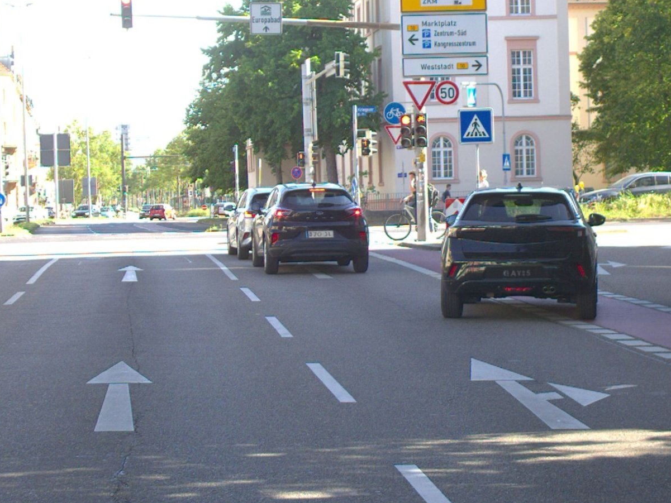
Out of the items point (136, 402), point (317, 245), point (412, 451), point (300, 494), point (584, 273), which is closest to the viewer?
point (300, 494)

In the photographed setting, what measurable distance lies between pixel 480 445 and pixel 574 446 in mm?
560

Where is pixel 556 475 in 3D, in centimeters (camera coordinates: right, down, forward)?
(120, 121, 1044)

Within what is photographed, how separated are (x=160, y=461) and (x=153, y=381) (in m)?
4.41

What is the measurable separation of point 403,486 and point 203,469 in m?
1.23

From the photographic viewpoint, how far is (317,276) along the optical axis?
3107 centimetres

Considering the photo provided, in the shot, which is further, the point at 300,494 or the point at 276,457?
the point at 276,457

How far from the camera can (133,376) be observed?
51.2 ft

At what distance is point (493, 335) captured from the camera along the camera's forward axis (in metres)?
19.8

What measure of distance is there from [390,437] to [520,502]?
8.01ft

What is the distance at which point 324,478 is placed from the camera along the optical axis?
10.3 metres

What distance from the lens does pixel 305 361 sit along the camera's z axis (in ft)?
56.0

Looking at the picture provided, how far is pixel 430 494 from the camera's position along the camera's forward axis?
31.8ft

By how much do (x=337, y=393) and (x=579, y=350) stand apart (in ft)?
14.5

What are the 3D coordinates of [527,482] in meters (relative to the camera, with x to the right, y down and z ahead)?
(1.02, 1.21, 10.16)

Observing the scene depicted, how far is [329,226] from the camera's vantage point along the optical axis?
31786 mm

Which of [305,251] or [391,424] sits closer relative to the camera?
[391,424]

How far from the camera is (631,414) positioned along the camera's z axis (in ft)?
43.0

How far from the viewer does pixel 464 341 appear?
19.2 metres

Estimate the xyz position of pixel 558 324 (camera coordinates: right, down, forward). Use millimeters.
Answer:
(2477, 803, 21343)

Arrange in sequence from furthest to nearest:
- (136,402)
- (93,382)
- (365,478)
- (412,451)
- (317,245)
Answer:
(317,245) > (93,382) > (136,402) > (412,451) > (365,478)

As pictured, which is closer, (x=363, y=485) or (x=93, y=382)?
(x=363, y=485)

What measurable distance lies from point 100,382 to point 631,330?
722 centimetres
